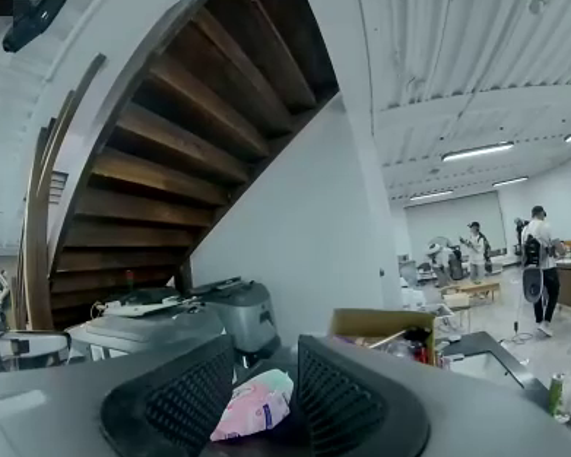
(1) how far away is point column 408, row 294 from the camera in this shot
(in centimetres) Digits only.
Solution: 230
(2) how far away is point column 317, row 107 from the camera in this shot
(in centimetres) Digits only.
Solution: 163
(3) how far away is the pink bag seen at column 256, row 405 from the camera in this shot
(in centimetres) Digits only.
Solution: 43
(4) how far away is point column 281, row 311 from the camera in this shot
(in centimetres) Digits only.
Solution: 169
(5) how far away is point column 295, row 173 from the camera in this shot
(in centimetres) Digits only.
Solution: 172
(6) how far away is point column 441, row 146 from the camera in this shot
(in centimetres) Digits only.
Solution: 301
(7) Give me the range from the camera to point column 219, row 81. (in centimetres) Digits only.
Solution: 102
